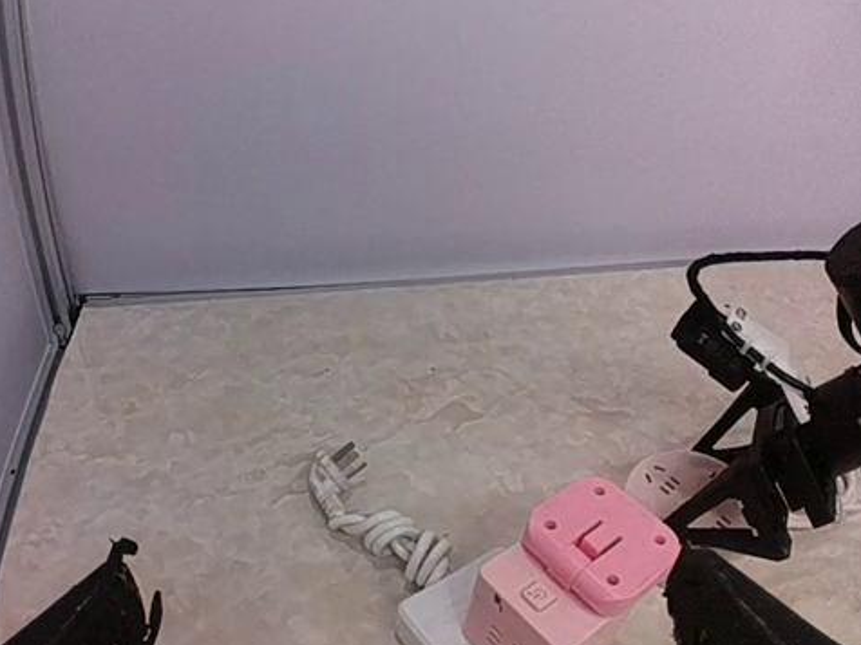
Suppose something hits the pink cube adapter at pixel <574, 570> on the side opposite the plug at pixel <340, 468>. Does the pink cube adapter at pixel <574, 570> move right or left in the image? left
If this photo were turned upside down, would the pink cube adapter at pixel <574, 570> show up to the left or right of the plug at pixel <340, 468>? left
